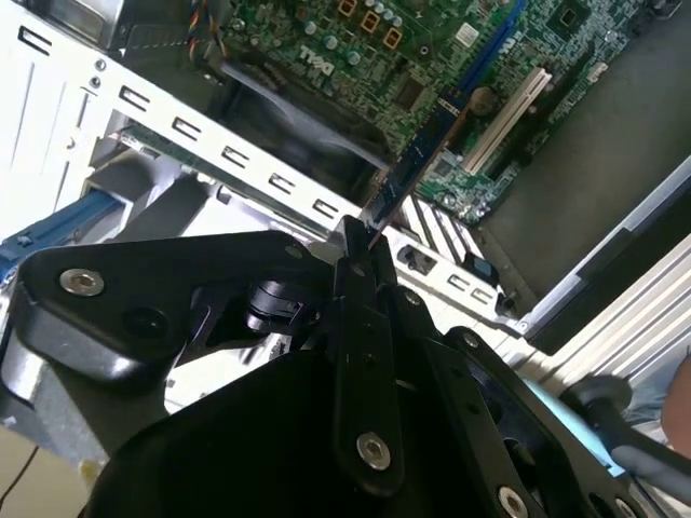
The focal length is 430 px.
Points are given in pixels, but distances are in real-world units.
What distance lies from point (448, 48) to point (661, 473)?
451 mm

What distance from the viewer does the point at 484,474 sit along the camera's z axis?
0.213 ft

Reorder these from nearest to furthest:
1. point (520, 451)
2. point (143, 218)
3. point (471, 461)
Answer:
point (471, 461) → point (520, 451) → point (143, 218)

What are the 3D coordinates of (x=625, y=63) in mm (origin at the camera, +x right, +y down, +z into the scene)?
(196, -137, 295)

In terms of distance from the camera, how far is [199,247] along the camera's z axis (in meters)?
0.095

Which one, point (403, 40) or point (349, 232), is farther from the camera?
point (403, 40)

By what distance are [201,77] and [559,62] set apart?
24.7 centimetres

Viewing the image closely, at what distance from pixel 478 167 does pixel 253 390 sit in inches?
11.80

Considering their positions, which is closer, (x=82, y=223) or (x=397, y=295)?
(x=397, y=295)

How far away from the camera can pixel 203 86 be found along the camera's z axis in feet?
0.758

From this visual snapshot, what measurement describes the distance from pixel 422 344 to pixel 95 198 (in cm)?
30.5

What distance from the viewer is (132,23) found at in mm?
178

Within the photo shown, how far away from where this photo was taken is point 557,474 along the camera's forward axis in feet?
0.274

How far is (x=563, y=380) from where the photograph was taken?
473mm

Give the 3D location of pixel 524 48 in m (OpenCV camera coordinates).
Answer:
(0.127, -0.149, 0.299)

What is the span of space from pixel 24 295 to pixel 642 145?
0.980 feet

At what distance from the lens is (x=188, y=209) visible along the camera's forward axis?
33.1cm

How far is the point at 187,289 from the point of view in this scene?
0.082 m

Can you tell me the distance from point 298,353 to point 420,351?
2.7cm

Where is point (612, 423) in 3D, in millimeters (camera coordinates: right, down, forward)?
(290, 179, 457)

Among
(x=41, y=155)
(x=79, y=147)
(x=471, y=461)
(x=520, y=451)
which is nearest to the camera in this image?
(x=471, y=461)

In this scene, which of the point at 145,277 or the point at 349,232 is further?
the point at 349,232

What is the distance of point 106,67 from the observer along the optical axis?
162 mm
